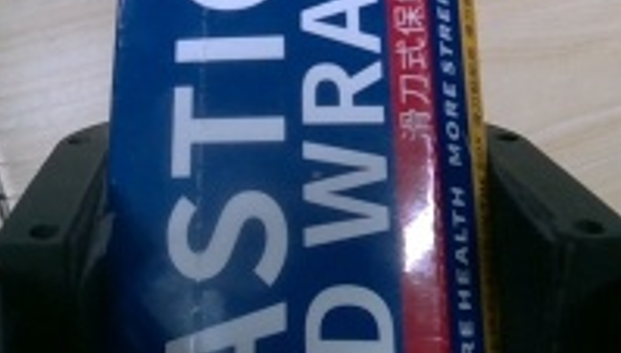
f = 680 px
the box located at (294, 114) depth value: 3.4 inches
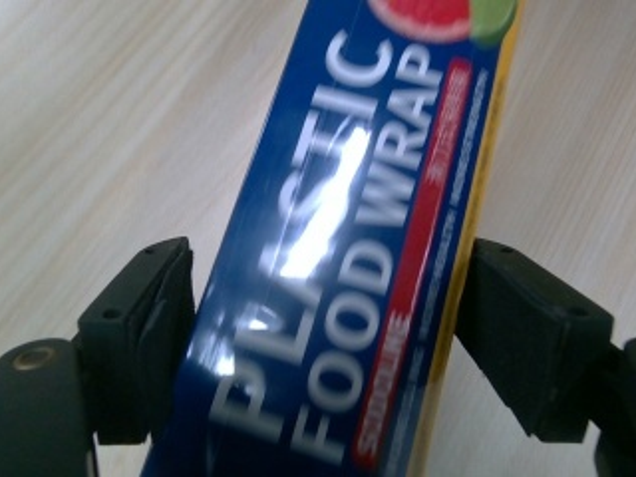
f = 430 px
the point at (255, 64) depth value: 5.8 inches
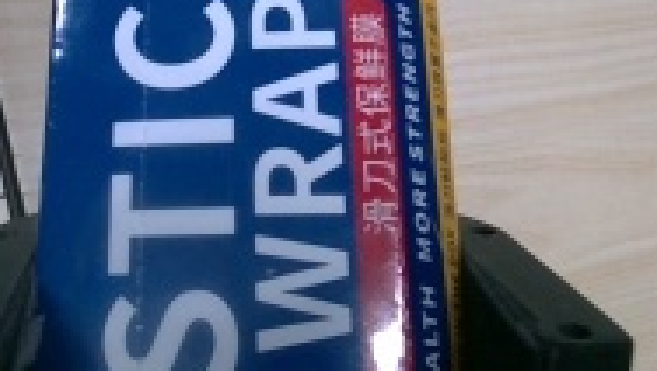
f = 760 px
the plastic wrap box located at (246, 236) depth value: 3.3 inches
